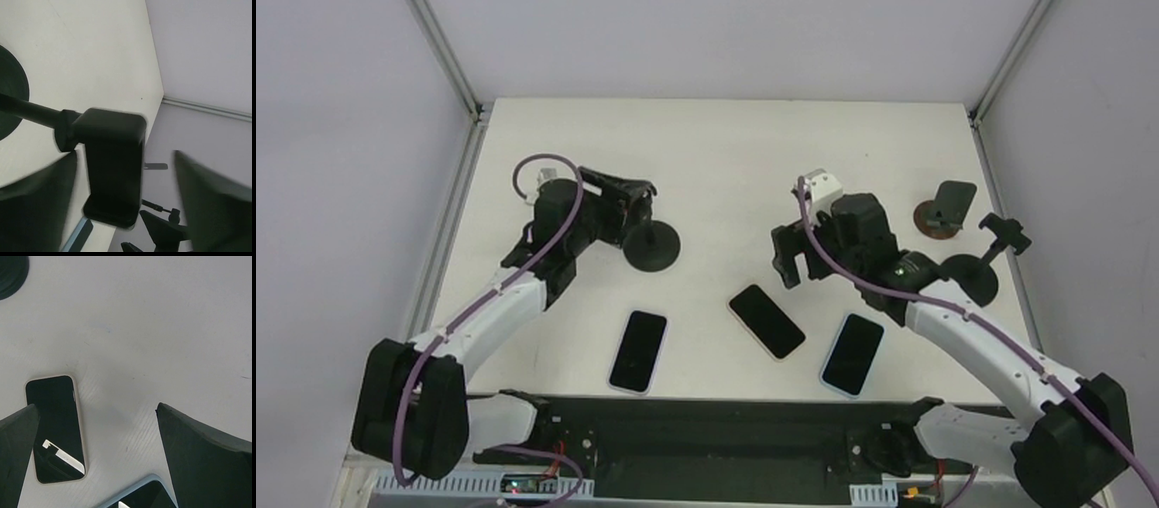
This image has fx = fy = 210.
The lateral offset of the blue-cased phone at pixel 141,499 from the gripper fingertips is 2 inches to the right.
